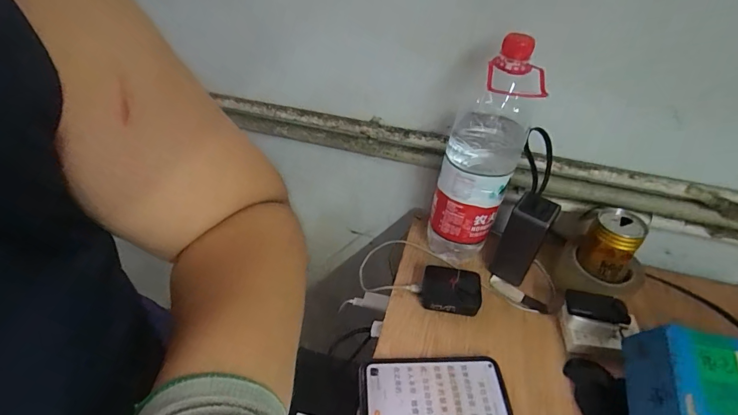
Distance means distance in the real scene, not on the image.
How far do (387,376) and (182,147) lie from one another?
0.35 meters

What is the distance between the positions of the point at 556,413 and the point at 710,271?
38.6 cm

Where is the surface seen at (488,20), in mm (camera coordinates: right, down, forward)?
(150, -235, 505)

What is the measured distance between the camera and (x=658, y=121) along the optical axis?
1.756ft

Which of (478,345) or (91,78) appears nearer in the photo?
(91,78)

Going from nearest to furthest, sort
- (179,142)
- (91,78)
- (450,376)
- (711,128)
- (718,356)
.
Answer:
(91,78), (179,142), (718,356), (450,376), (711,128)

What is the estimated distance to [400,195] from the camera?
0.68 meters

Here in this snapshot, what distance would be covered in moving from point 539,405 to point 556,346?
3.47 inches

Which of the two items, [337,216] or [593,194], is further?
[337,216]

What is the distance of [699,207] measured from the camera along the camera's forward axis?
0.54 metres

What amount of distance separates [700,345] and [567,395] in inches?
5.99

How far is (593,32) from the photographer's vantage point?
393 mm

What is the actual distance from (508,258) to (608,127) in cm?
25.9

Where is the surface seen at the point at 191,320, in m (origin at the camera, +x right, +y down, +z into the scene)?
(-0.098, 0.062, 0.222)

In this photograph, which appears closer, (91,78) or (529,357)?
(91,78)

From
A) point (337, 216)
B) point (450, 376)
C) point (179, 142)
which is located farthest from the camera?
point (337, 216)

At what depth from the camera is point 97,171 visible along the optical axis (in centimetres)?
21.6

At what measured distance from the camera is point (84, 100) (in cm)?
19.9

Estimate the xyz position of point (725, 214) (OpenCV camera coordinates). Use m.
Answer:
(0.470, 0.010, 0.530)

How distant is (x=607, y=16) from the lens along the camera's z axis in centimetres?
35.7

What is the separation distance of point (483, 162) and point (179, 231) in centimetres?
39.9

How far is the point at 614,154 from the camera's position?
62.3 centimetres

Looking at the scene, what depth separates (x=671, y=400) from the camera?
1.192 ft
